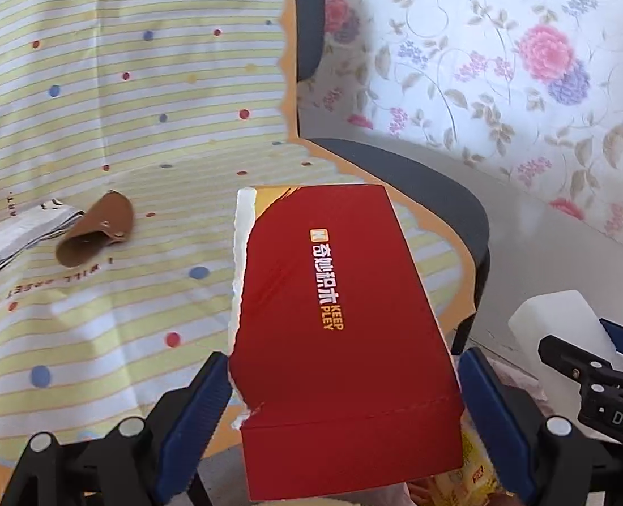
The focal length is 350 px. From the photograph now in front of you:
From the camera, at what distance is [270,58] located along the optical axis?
0.460 meters

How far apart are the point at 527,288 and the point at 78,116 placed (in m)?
0.842

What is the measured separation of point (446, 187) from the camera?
1.263 ft

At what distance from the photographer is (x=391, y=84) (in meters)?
0.675

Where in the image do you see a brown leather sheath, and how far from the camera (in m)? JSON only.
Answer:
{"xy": [97, 229], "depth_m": 0.238}

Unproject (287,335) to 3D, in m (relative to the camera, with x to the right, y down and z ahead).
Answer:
(-0.008, 0.029, 0.120)

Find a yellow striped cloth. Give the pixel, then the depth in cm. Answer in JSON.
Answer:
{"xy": [63, 113], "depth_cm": 32.4}

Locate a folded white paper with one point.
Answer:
[26, 235]

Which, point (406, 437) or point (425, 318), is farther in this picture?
point (425, 318)

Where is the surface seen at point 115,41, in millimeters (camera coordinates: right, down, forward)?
(-250, -264, 326)

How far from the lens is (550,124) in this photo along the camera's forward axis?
482 mm

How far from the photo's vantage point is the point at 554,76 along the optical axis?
0.439m

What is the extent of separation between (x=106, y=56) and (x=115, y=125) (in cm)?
9.4

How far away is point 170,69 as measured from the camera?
0.392 metres

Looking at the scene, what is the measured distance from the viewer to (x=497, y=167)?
59.2 cm

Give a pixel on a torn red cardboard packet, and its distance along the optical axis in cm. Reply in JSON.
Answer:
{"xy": [340, 334], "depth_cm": 12.0}

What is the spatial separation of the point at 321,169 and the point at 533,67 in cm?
43.7

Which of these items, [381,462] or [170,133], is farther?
[170,133]

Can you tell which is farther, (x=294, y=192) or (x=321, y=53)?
(x=321, y=53)

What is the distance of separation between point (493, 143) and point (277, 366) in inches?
25.03

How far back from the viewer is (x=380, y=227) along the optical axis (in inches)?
5.99
